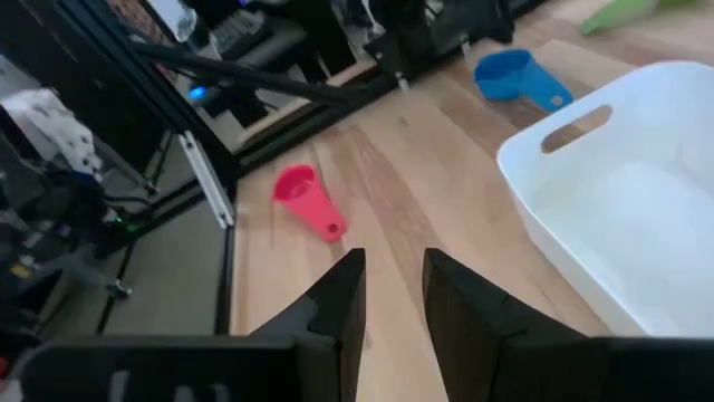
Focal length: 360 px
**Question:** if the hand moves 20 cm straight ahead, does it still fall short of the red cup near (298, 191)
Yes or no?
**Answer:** yes

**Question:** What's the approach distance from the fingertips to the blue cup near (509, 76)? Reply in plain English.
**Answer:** Approx. 33.5 cm.

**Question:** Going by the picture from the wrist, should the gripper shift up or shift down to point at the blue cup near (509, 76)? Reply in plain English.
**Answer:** Up in the wrist-cam view.

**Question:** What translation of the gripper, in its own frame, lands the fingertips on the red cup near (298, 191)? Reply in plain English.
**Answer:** The gripper should go 8.9 cm left, 9.0 cm down and 33.5 cm forward.

